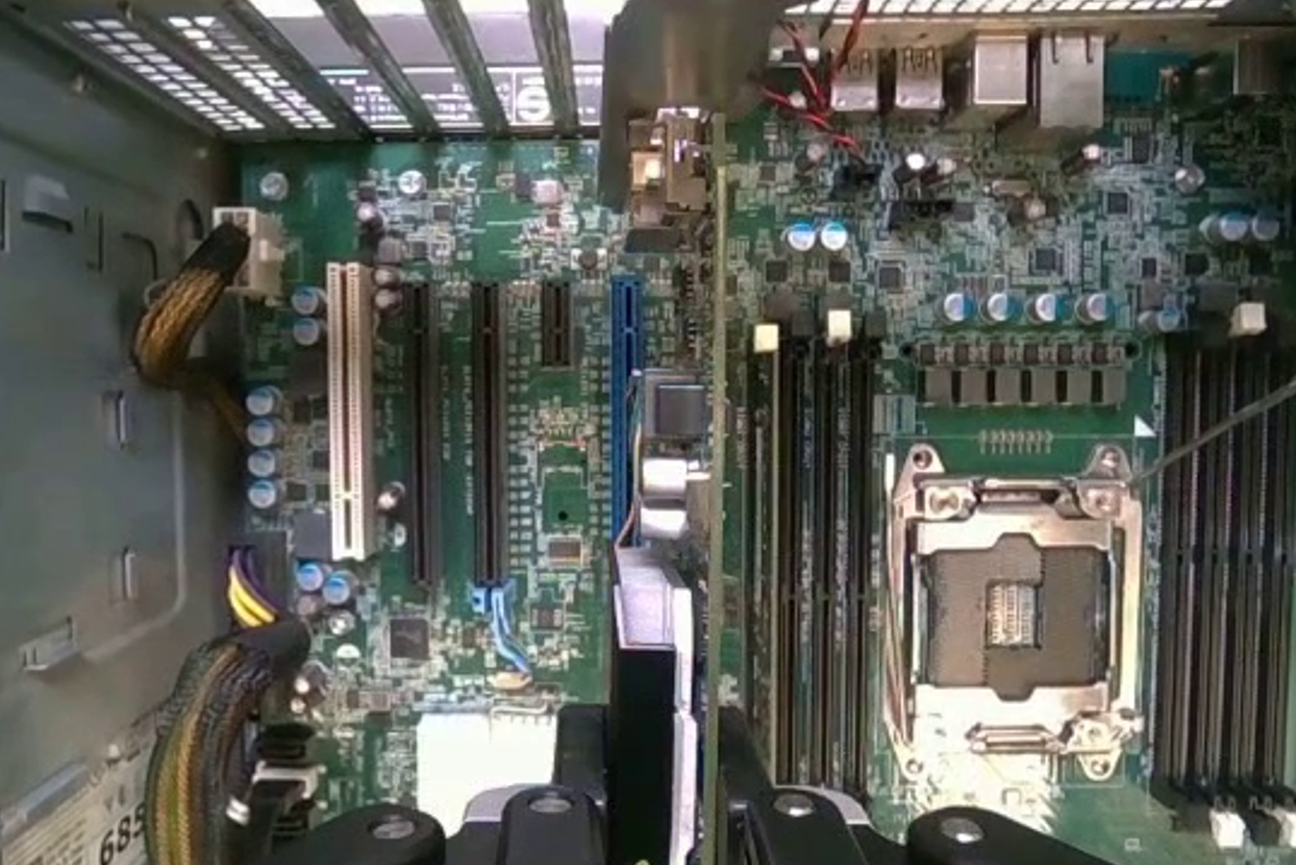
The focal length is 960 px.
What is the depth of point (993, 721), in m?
0.28
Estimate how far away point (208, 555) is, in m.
0.27
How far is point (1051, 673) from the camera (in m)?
0.28
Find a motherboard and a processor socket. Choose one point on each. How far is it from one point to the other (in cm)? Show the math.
Motherboard: at (972, 608), depth ≈ 28.4 cm
Processor socket: at (1012, 572), depth ≈ 28.2 cm
Offset across the image ≈ 1.6 cm
Depth offset = 28.4 − 28.2 = 0.2 cm
Straight-line distance = √(offset across the image² + depth offset²) = √(1.6² + 0.2²) = 1.6 cm
